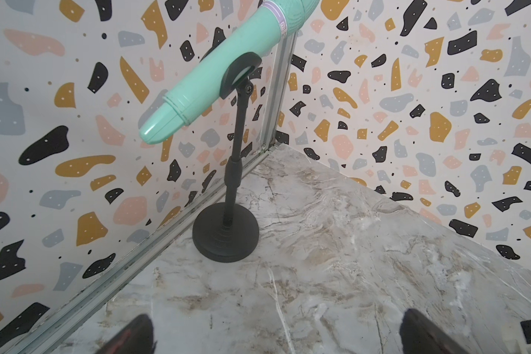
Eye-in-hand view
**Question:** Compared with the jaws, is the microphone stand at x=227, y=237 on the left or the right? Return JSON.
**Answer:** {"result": "left"}

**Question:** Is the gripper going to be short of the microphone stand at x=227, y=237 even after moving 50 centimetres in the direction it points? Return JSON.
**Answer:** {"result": false}

